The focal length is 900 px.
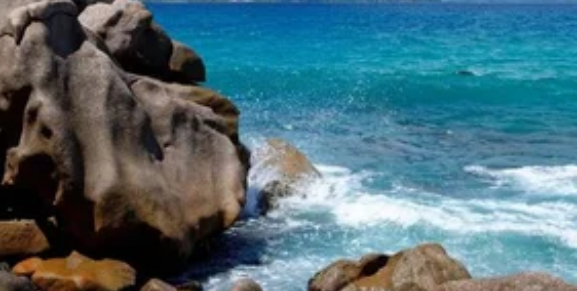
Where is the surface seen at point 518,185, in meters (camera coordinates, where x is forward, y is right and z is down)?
(25.70, 6.37, 1.10)

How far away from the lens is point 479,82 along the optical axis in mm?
52282

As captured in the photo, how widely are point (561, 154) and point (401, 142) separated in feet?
17.6

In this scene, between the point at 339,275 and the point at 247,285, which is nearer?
the point at 247,285

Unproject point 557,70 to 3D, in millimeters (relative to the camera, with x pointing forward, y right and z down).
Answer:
(60232, 17523, -4935)

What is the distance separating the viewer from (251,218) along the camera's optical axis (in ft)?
67.9

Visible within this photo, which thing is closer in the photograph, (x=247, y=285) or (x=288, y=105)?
(x=247, y=285)

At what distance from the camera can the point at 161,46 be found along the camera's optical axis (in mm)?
21539

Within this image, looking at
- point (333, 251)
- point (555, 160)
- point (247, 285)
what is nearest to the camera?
point (247, 285)

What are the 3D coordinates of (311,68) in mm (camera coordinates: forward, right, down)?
(62501, 1545, -5342)

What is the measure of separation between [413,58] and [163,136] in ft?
176

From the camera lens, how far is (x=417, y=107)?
42.6 m

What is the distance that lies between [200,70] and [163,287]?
29.6 ft

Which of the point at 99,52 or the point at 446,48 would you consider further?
the point at 446,48

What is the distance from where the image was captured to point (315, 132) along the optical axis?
34.5m

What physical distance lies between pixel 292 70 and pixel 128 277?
46940 millimetres

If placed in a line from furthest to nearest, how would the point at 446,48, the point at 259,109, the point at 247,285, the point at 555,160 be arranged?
the point at 446,48 > the point at 259,109 > the point at 555,160 > the point at 247,285

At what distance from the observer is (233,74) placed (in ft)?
190

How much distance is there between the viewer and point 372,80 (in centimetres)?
5383

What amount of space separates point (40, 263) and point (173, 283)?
2379mm

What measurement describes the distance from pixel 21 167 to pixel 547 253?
427 inches

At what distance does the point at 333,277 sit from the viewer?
15919mm

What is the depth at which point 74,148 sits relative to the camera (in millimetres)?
15305
